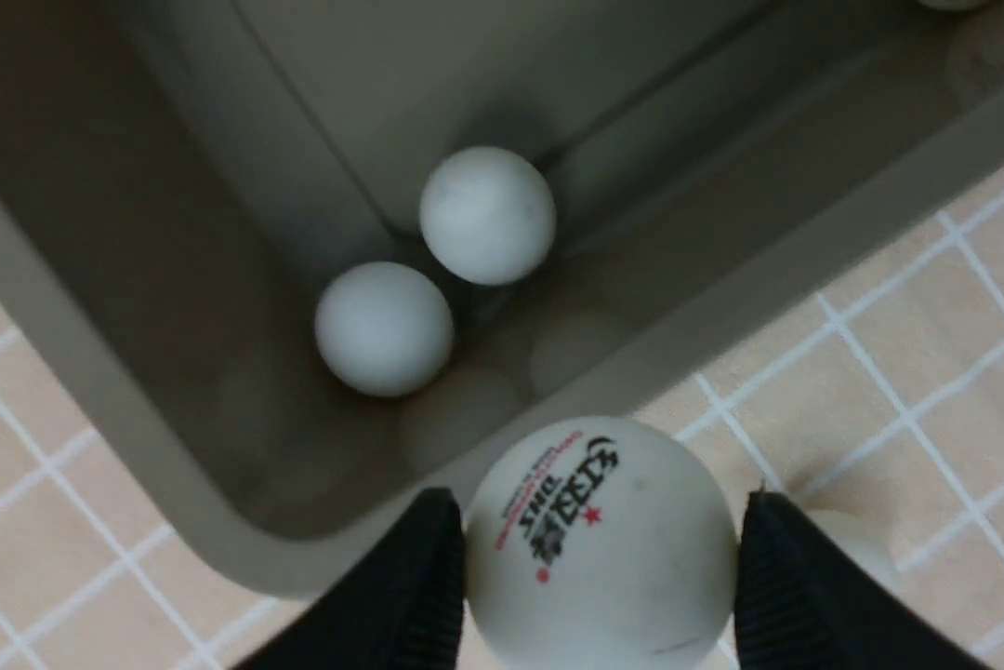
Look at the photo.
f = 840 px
Query: To pick up the plain ball at (383, 327), how wide is it across?
Result: 4 cm
Query: Quick check: how far is the plain ball at (383, 327) from the small white matte ball at (600, 550)?
Result: 15 cm
Query: If you measured from the camera, would the plain ball at (383, 327) or the small white matte ball at (600, 550) be closer?
Result: the small white matte ball
